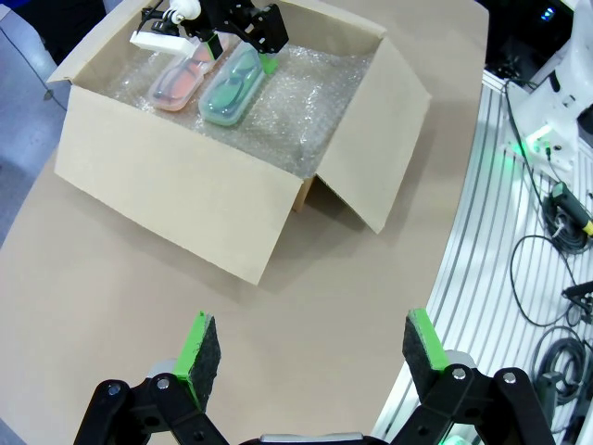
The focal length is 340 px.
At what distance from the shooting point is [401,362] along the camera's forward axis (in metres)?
0.385

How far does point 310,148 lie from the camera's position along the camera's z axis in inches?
17.10

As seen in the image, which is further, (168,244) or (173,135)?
(168,244)

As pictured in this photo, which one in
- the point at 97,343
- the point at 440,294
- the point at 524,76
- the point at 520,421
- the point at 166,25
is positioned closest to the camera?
the point at 520,421

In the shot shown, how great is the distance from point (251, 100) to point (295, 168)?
0.128 metres

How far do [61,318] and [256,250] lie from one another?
286mm

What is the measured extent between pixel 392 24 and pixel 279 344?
0.591 m

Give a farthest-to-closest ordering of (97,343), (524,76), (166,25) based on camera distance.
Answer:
(524,76) > (97,343) > (166,25)

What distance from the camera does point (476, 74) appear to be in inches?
20.98

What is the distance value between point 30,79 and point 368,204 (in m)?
2.304

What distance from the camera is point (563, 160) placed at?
25.19 inches

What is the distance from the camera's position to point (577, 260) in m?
0.609

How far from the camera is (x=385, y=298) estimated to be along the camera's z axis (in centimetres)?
40.6

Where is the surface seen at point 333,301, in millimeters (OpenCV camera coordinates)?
(45, 90, 400)

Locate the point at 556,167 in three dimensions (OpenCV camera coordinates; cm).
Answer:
(64.5, -14.9, 64.5)

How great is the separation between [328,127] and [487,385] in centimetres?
40.0

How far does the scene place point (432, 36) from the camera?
0.550 metres

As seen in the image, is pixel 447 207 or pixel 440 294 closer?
pixel 447 207

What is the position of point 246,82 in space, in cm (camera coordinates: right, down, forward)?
(-7.0, -20.7, 44.7)

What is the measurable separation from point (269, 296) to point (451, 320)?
1.179 ft

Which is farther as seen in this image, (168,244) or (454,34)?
(454,34)

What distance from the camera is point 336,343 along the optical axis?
15.19 inches

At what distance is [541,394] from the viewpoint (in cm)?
47.4
